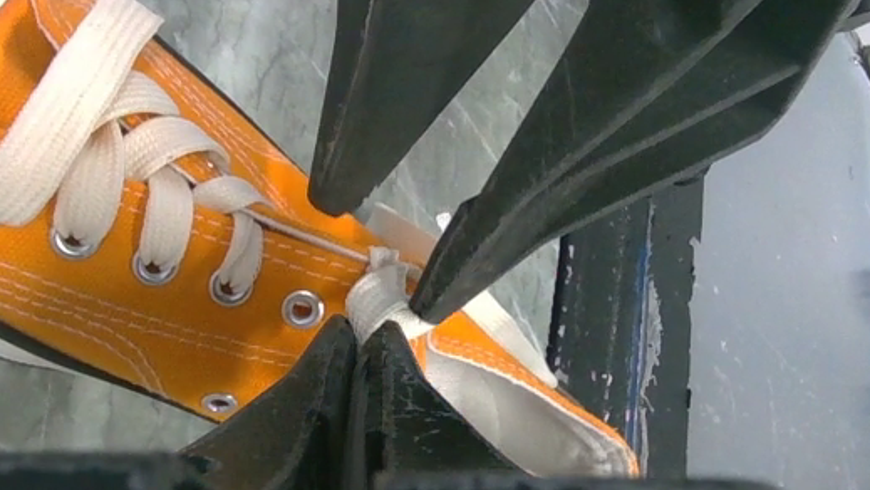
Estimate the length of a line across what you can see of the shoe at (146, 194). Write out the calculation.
Actual span ≈ 7.8 cm
Edges: (50, 365), (210, 83)
Span in pixels = √((210 - 50)² + (365 - 83)²) = 324 px
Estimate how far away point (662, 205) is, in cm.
40.4
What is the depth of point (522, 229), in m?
0.129
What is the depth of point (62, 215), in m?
0.139
